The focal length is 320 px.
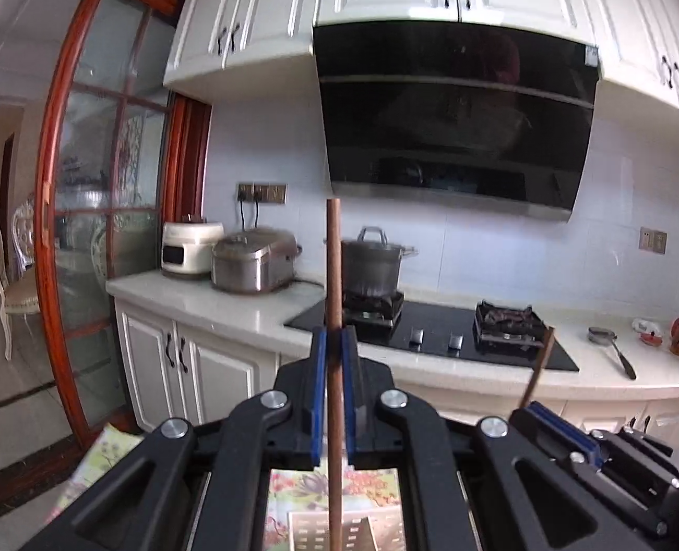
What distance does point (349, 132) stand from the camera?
101.1 cm

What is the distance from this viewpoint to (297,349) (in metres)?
0.768

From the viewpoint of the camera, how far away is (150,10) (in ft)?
3.047

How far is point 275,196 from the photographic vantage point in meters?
1.373

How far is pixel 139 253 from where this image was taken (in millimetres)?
1354

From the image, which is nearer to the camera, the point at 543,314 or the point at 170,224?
the point at 543,314

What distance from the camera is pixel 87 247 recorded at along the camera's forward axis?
104.6cm

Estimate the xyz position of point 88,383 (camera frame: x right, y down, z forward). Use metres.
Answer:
(-1.136, 0.514, 1.082)

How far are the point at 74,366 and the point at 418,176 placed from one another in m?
1.603

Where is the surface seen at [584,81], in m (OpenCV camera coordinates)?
(0.740, -0.565, 0.619)

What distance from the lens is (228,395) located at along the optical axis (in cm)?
91.0

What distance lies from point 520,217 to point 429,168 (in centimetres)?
41.3

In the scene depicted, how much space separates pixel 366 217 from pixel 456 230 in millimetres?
359

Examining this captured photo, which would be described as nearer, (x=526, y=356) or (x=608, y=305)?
(x=526, y=356)

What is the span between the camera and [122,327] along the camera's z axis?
1.042 m

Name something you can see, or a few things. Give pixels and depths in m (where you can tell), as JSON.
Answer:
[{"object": "black hob", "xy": [435, 332], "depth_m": 0.874}, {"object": "white perforated basket", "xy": [310, 536]}, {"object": "wooden glass door", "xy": [91, 207]}, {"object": "ladle", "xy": [609, 338]}, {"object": "steel pot", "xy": [371, 265], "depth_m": 0.921}, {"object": "kitchen counter", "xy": [242, 311], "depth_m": 0.930}]

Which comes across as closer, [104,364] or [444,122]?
[444,122]

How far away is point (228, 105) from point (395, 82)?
0.931m
